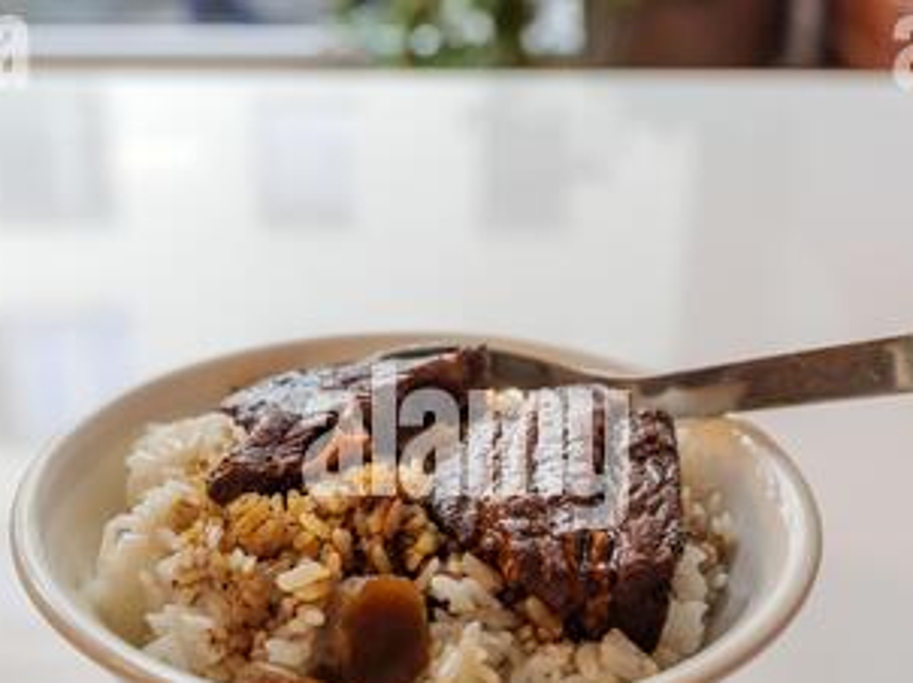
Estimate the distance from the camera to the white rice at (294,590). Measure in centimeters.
40.9cm.
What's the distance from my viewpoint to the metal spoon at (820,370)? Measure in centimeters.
45.1cm.
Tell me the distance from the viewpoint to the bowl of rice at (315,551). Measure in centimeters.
41.7cm.
